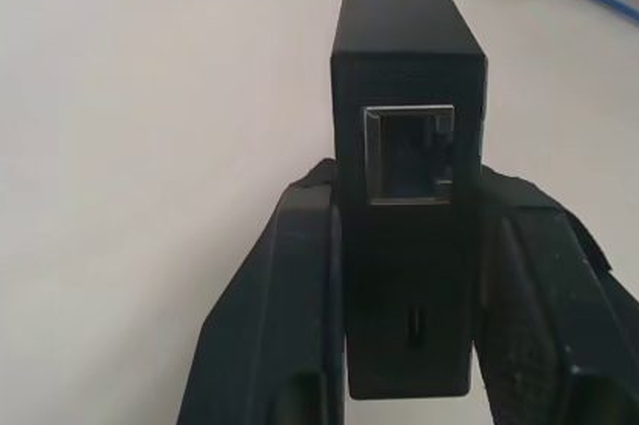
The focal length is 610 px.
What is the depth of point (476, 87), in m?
0.08
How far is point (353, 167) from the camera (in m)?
0.08
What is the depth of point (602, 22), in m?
0.33
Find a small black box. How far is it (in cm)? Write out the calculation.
Location: (407, 62)
Edge pixels: (337, 191), (476, 191)
Apparent size = 476 − 337 = 139 px
Physical size ≈ 1.8 cm
Distance = focal length × physical size ÷ apparent size = 610 × 1.8 ÷ 139 = 7.9 cm
